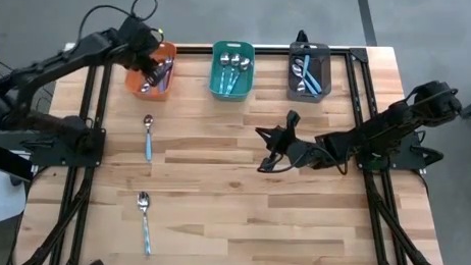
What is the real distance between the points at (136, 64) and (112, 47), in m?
0.127
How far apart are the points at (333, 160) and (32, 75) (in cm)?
71.4
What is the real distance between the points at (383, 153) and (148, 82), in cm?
69.2
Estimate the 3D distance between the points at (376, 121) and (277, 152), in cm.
24.2
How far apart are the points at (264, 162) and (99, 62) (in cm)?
49.3
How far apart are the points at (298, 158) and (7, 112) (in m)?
0.640
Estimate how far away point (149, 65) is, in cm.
95.0
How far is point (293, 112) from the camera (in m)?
0.887
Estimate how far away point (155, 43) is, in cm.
90.8
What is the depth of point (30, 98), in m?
0.685
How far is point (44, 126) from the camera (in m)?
0.796
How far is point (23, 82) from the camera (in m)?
0.663
